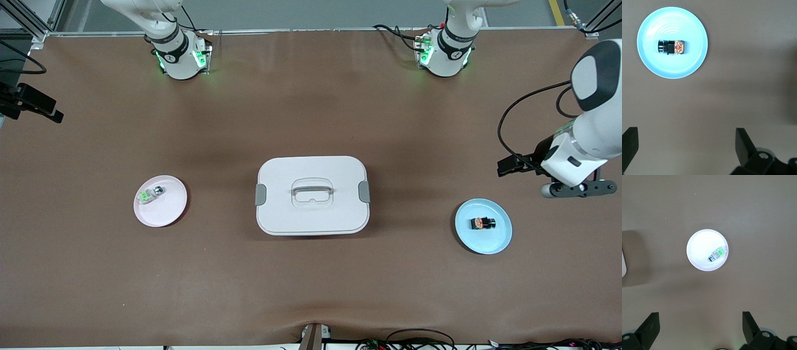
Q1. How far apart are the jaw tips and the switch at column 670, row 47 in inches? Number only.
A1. 11.6

